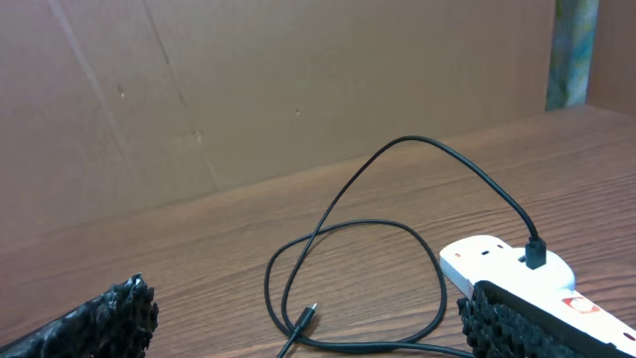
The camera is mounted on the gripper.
Q1. please estimate depth for the power strip @ 549,296
Report lengths in inches. A rough figure will do. Tell me briefly.
A1. Approximately 9 in.

Q2. Would a move to the left bring the gripper in line with the power strip @ 549,296?
A2. nope

Q3. Operator here: in the gripper camera, should I jog up or down to aim at the power strip @ 549,296? Answer in a sentence.
A3. Move the hand down.

